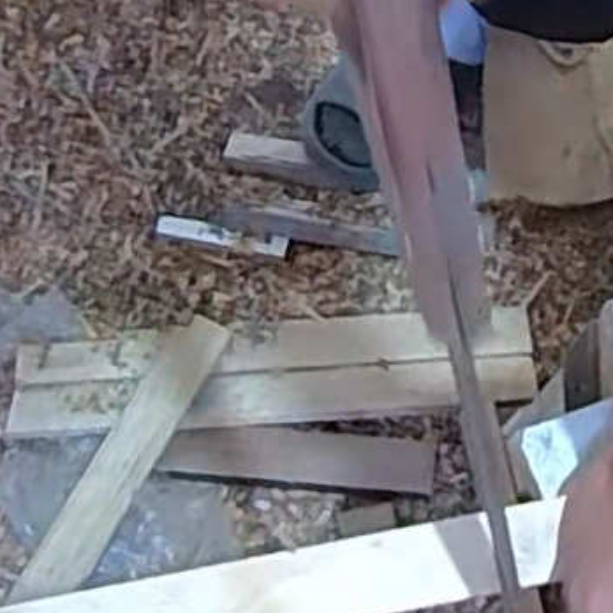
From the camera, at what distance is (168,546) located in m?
0.74

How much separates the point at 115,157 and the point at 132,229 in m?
0.06

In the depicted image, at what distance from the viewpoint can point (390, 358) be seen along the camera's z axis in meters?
0.78

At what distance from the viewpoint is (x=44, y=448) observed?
0.77 meters

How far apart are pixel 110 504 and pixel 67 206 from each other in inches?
9.71

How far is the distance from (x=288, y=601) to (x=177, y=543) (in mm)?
372

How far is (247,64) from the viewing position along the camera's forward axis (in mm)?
888

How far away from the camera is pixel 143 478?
0.74 metres

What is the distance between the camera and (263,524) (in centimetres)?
73.7

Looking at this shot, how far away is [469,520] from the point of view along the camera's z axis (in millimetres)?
383

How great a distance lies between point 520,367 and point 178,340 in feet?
0.82

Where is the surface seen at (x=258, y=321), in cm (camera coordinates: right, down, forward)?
(-3.5, 1.1, 78.8)

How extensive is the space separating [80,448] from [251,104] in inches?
12.32

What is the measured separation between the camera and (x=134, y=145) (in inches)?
32.99

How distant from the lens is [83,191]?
2.752 ft

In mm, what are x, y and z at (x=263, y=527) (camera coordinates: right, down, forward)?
(-29, 153, 736)

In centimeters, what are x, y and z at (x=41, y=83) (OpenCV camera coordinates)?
(-21.4, -18.1, 86.0)

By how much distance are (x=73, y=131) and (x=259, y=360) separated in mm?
245
